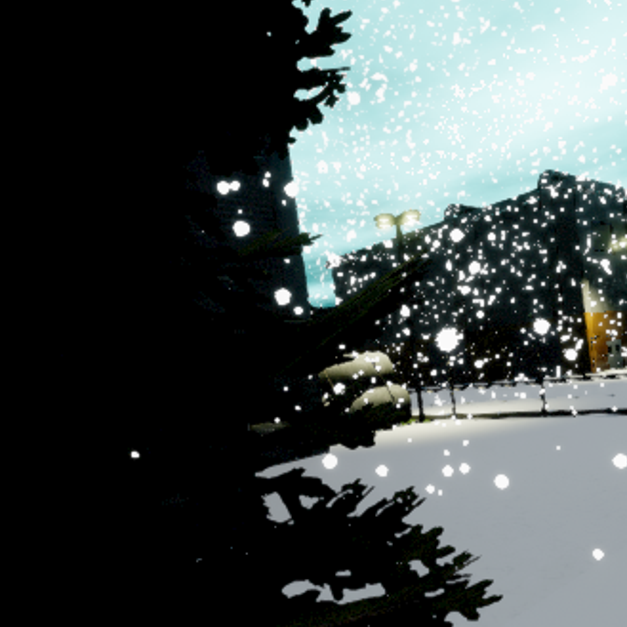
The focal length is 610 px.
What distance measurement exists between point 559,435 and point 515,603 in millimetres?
13522

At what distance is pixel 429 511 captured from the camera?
11650mm

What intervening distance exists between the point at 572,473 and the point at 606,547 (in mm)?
5390

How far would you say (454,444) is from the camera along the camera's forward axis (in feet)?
66.1

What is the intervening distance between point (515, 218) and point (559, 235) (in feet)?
15.3

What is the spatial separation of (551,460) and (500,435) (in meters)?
5.89

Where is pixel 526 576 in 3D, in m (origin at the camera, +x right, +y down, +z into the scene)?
(2.86, 3.49, 7.44)

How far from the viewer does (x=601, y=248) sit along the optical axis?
51413mm

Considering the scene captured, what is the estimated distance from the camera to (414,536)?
12.4 feet

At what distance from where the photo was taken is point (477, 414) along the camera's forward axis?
1112 inches

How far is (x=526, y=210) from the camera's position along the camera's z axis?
171ft

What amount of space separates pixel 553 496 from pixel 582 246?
41641 mm

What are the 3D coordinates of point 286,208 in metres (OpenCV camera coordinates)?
(-0.76, -3.72, 23.53)

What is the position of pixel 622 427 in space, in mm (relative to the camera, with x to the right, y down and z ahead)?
(10209, 3739, 18613)

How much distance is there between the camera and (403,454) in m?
19.7

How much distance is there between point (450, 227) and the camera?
5657cm

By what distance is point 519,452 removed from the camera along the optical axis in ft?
55.2
